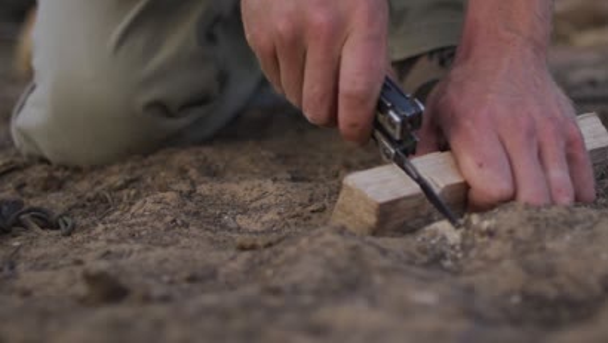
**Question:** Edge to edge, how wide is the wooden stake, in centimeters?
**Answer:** ~3.8 cm.

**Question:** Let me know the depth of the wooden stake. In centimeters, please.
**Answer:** ~74.2 cm.

